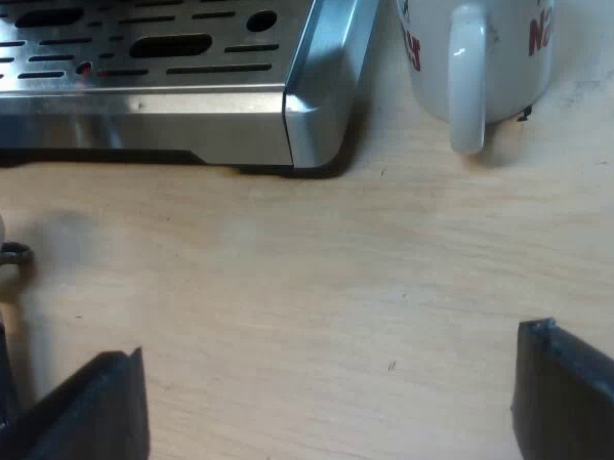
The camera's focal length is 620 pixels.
Which has the lower depth value, the point at (x=11, y=166) or the point at (x=100, y=301)? Answer: The point at (x=100, y=301).
how far away is the point at (x=100, y=301) from the point at (x=453, y=266)
No need to be exact. Answer: 199 millimeters.
I want to know how far the point at (x=210, y=366) is from the point at (x=11, y=166). No need to be exact. Answer: 235 millimeters.
camera to the point at (x=453, y=266) distance pls
No need to be exact. Answer: 316 millimeters.
Estimate how far from the lens the point at (x=210, y=366) is. No need to be exact. Answer: 320 millimeters.
What's the z-distance of the point at (x=563, y=171) from the camera? No need to be exact. Answer: 330 millimeters.
What's the distance to the point at (x=271, y=45) from the camera position? No need to be exact. Answer: 360 millimeters.
What's the camera's distance to the point at (x=304, y=314)? No need to be exact. Answer: 323 millimeters.
